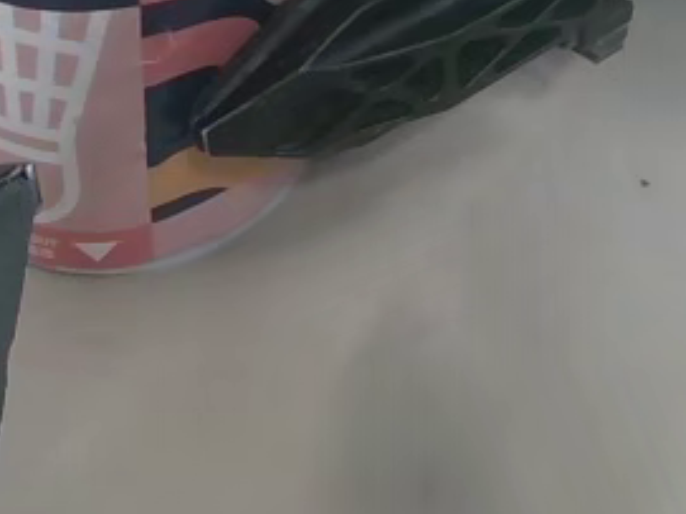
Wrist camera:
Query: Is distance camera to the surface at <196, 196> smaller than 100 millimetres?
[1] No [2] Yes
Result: [1]
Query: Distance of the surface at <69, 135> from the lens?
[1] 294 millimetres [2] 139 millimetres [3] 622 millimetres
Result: [2]
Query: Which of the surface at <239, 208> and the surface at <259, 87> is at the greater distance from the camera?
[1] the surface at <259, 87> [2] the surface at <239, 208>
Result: [2]
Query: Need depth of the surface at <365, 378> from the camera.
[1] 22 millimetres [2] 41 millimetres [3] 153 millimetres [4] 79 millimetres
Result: [3]
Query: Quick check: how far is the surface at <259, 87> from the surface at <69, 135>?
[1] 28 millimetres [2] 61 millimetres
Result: [1]
